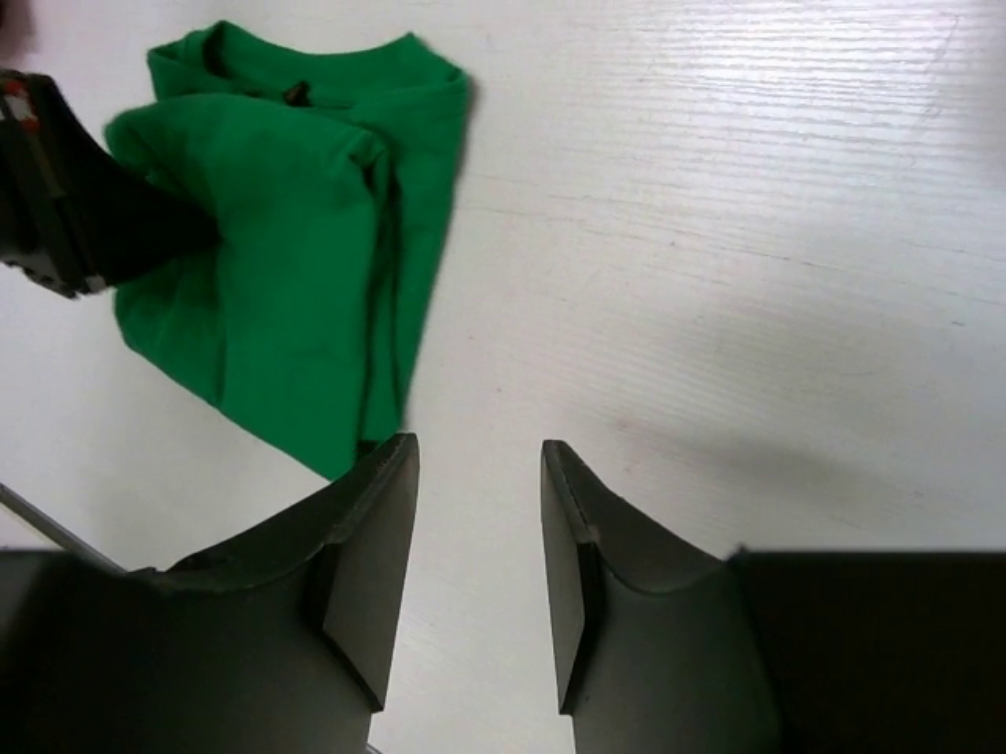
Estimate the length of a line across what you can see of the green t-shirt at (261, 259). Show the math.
Actual size ≈ 22.6 cm
Edge pixels: (233, 421), (299, 52)
Apparent size = sqrt((299 - 233)^2 + (421 - 52)^2) = 375 px
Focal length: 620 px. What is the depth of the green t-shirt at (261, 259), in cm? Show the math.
Distance from the camera = focal length * actual size / apparent size = 620 * 22.6 / 375 = 37.4 cm
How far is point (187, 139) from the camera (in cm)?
35.6
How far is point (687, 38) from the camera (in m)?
0.23
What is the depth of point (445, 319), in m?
0.32
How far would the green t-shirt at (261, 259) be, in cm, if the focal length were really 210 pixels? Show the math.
Distance from the camera = focal length * actual size / apparent size = 210 * 22.6 / 375 = 12.7 cm
